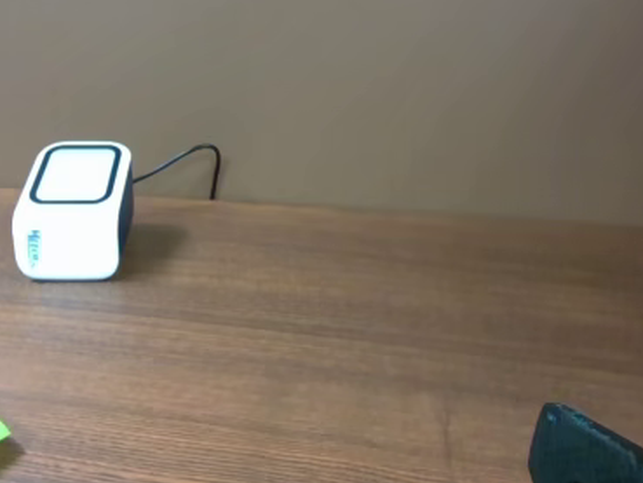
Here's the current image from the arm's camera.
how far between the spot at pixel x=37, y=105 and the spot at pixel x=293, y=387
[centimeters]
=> 44.5
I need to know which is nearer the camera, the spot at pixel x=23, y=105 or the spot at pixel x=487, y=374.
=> spot at pixel x=487, y=374
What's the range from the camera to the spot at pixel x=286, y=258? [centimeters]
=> 52.7
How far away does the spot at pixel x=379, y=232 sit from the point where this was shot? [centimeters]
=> 58.7
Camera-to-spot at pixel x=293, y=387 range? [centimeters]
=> 37.4
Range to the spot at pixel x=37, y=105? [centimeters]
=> 59.5
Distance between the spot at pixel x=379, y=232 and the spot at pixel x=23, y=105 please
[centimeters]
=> 41.6
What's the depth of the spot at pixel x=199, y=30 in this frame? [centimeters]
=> 55.2
